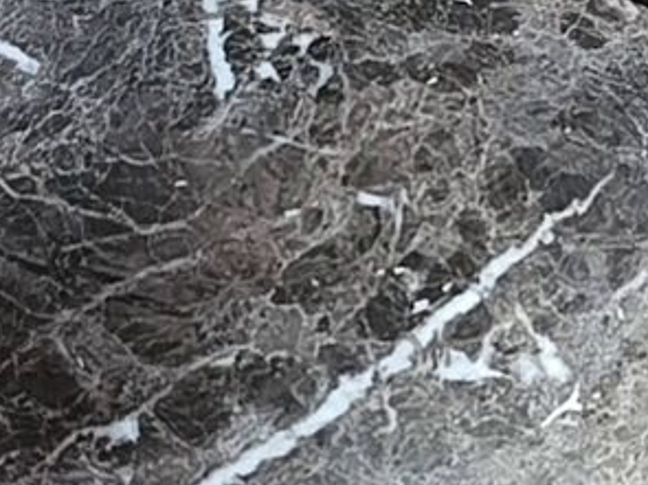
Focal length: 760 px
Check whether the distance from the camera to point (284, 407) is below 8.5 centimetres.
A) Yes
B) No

B)

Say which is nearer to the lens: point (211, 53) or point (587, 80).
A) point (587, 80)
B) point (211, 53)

B)

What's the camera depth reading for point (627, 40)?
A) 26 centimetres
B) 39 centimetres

A)

